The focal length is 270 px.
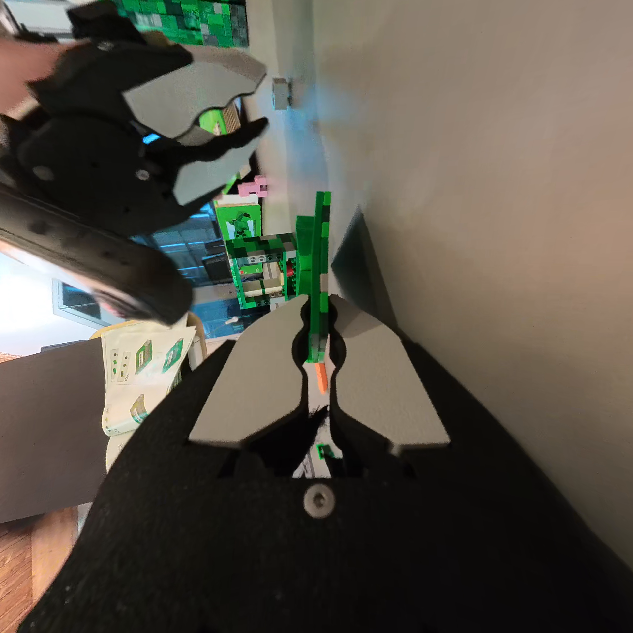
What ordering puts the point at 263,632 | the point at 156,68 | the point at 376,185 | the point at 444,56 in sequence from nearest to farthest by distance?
the point at 263,632, the point at 444,56, the point at 376,185, the point at 156,68

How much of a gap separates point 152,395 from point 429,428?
18.31 inches

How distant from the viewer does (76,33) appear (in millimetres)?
135

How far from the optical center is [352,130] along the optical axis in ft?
0.376

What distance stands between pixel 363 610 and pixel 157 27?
18.86 inches

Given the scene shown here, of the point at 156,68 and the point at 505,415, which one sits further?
the point at 156,68

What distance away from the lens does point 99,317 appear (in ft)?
10.220

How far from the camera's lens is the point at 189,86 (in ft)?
0.462

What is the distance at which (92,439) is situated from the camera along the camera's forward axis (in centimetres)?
47.8

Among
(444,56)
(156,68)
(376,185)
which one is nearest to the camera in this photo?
(444,56)

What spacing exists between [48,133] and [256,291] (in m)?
0.182

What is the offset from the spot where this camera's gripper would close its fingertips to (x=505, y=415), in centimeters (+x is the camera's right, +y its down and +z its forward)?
(4.7, 3.4, -7.7)

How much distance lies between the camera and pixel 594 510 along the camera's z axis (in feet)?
0.169

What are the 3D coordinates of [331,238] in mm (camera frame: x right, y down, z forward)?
(9, -48, 166)

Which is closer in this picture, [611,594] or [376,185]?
[611,594]

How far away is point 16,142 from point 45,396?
0.590 m

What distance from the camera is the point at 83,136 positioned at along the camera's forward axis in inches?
4.85

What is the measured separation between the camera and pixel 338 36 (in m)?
0.111

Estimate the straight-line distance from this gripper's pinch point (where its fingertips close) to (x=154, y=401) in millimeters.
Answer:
394

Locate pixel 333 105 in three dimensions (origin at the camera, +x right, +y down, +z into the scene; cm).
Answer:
(0.8, -10.1, 12.7)

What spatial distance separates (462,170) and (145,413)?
1.644 feet

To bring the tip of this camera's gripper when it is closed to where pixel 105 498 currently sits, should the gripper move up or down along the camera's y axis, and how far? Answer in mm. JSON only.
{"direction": "down", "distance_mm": 46}

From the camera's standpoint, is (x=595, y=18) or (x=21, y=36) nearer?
(x=595, y=18)

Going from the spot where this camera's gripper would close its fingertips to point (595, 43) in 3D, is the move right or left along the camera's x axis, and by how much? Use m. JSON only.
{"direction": "right", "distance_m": 0.041}

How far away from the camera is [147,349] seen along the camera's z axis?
1.581 ft

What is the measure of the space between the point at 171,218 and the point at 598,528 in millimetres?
237

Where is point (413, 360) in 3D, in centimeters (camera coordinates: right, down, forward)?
(3.2, 1.5, 8.7)
